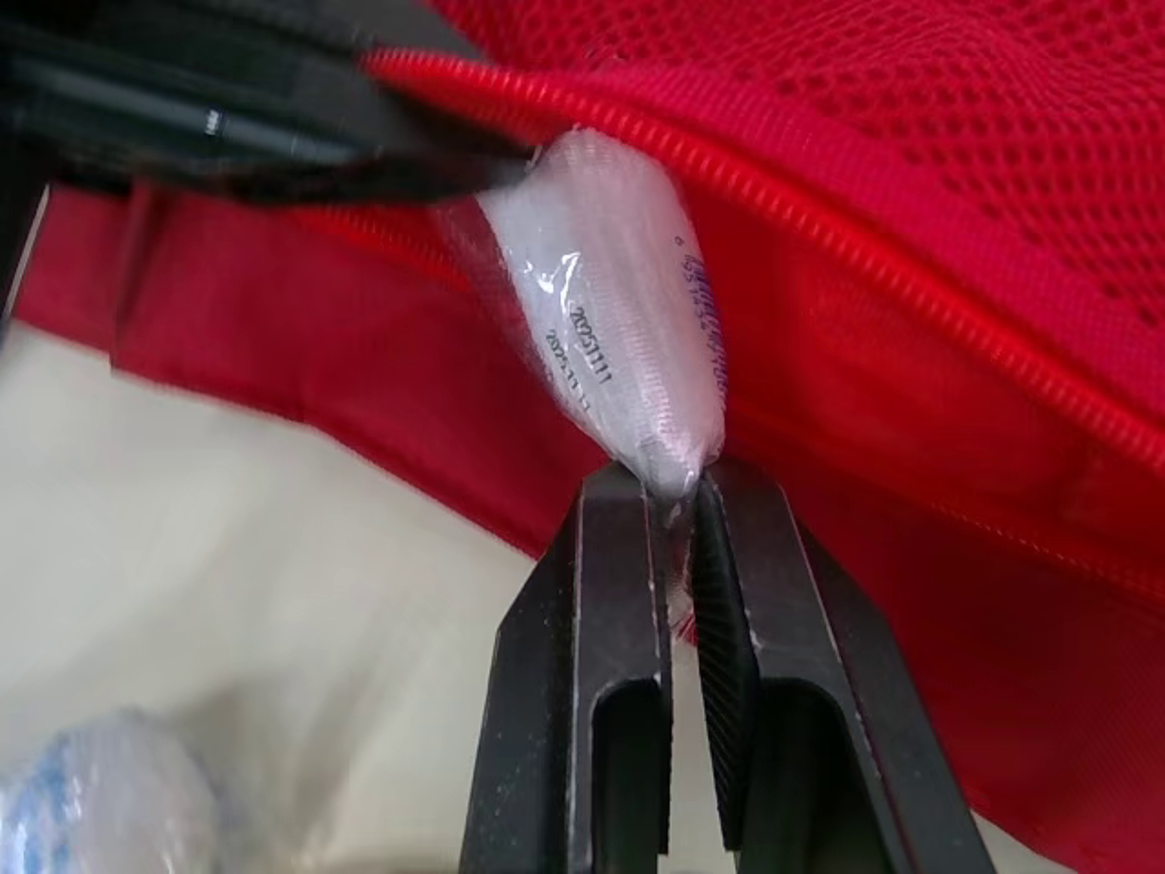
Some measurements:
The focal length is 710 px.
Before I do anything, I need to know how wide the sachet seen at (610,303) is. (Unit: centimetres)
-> 2.5 cm
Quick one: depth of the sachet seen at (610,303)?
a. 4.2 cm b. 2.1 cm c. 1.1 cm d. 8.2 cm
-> d. 8.2 cm
